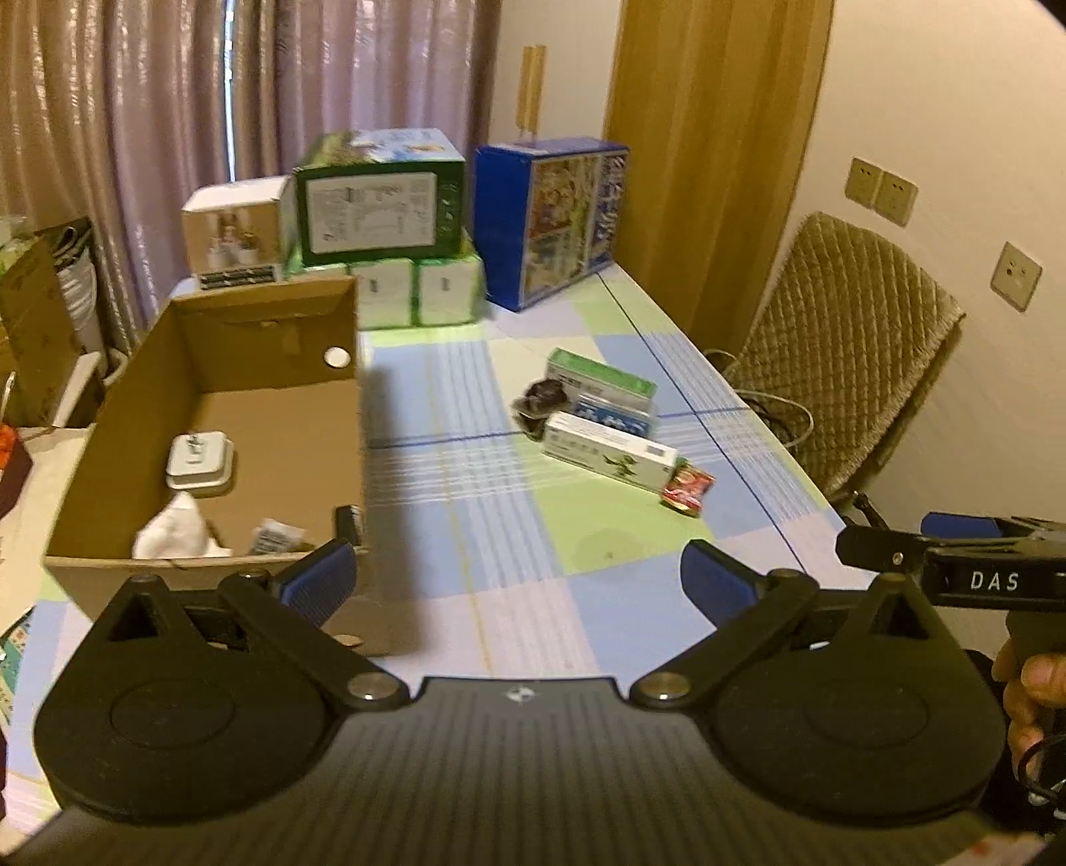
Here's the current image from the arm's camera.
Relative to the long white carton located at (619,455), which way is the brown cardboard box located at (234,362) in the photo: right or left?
Left
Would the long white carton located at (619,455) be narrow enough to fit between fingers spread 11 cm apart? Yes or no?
Yes
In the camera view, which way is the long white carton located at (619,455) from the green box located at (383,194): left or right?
Right
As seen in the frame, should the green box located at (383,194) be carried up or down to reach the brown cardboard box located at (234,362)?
Down
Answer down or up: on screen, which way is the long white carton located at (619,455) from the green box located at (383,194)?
Down
